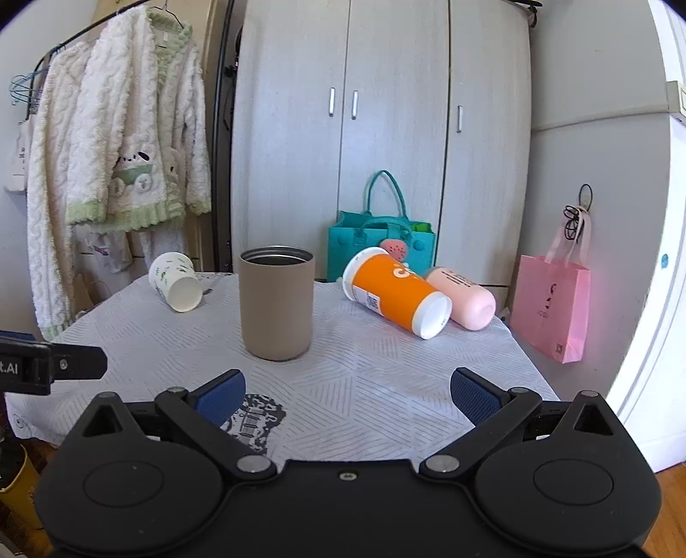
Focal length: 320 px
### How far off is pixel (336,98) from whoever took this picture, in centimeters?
About 86.8 centimeters

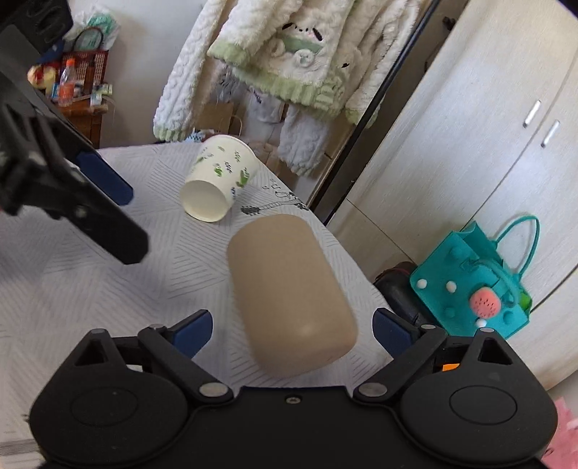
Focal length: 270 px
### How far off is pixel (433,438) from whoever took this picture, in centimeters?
About 3.8 centimeters

